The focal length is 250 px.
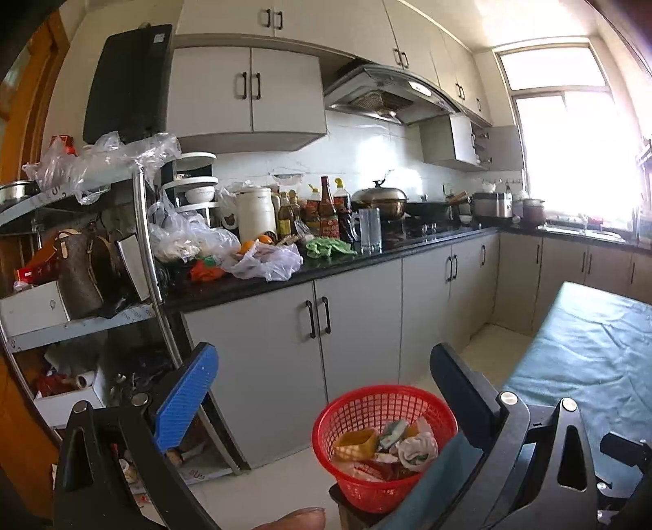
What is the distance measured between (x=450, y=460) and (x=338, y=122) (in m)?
1.54

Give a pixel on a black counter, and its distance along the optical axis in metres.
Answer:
[299,278], 0.710 metres

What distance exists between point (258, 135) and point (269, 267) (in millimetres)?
562

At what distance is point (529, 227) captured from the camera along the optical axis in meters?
1.32

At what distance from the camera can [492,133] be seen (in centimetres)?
167.6

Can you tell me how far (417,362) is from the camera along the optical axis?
114.8 centimetres

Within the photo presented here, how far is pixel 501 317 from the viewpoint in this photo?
1.57 metres

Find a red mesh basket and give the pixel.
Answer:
(367, 495)

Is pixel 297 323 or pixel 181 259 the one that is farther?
pixel 297 323

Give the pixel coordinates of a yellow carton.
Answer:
(357, 442)

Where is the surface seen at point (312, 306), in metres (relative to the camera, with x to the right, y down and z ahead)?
(-0.037, 0.108, 0.760)

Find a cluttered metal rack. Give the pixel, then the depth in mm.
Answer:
(147, 254), 500 mm

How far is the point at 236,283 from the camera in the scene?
0.64 m

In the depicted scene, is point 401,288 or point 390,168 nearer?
point 401,288

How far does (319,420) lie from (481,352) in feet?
4.84

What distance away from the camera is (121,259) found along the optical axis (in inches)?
18.50

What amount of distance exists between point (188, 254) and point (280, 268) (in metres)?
0.27

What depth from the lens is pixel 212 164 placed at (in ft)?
3.26

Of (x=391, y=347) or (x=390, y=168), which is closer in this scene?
(x=391, y=347)

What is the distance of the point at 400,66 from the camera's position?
98.7 centimetres

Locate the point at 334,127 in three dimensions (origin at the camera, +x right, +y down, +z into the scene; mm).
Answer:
(57, -828, 1280)
